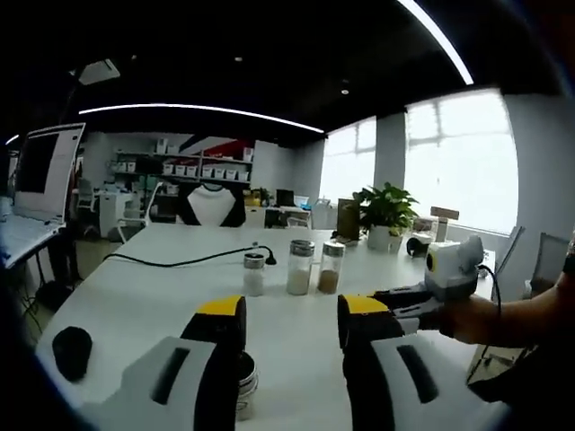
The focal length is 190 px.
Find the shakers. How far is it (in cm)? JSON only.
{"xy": [299, 268], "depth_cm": 40.3}
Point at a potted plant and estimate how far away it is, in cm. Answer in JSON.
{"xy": [385, 212], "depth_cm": 90.1}
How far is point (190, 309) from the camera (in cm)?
27.9
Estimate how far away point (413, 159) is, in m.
2.272
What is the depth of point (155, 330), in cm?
19.1
